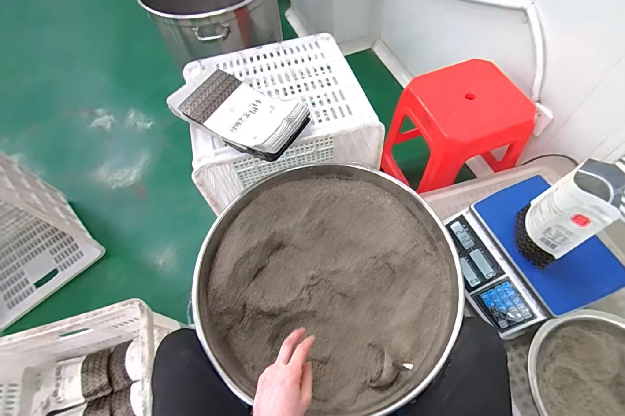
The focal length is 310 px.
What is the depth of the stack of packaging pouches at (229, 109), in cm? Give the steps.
Opposite edges: (176, 90), (296, 139)
Real size ~ 27.1 cm
Size in the image = sqrt((296 - 176)**2 + (139 - 90)**2) = 130 px
Depth = focal length * real size / size in the image = 310 * 27.1 / 130 = 64.6 cm
